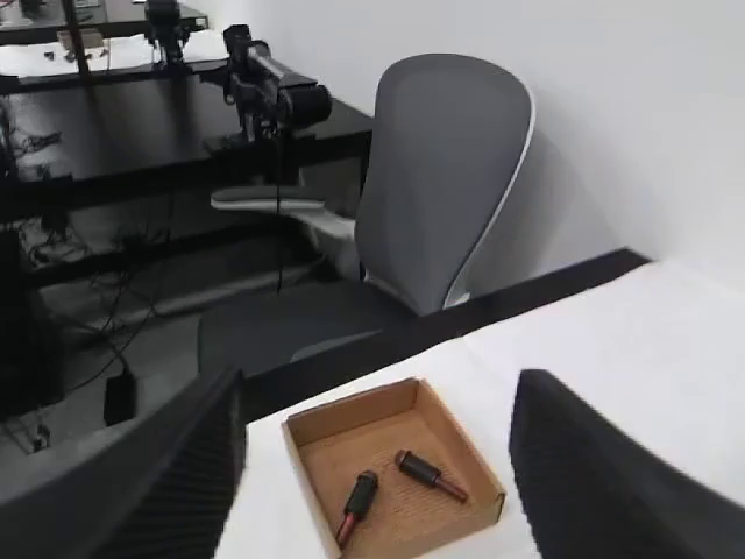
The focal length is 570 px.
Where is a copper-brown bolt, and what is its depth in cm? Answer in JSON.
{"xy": [417, 468], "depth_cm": 52.8}
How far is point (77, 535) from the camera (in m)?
0.061
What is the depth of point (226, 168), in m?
1.290
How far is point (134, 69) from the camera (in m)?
1.890
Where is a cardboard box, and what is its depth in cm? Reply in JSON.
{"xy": [340, 439], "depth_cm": 57.4}
